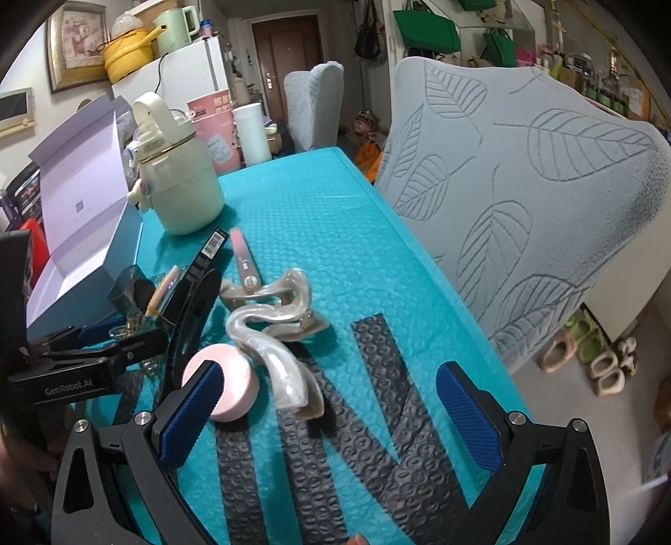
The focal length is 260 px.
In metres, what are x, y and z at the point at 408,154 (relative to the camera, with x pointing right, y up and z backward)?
(0.122, 0.205, -0.351)

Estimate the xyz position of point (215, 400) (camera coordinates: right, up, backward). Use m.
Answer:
(-0.050, -0.049, -0.096)

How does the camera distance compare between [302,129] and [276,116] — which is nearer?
[302,129]

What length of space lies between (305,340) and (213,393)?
0.087m

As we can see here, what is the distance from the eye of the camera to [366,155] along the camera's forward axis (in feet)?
5.938

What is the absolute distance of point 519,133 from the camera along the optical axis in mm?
177

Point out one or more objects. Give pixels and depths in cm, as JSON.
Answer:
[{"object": "grey leaf-patterned chair", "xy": [524, 209], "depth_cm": 18.1}, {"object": "pink round case", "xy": [238, 384], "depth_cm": 13.5}]

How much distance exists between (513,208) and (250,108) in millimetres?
424

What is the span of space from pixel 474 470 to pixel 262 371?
0.475 ft

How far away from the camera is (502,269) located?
0.207m

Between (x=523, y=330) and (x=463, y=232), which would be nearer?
(x=523, y=330)

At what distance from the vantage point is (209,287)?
17.2cm

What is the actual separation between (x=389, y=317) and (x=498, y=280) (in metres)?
0.129

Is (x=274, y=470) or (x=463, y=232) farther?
(x=463, y=232)

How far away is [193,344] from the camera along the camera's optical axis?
166 millimetres

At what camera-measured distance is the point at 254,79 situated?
245.8 centimetres

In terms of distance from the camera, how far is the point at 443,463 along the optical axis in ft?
0.338

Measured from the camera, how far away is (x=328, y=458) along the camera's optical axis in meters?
0.118
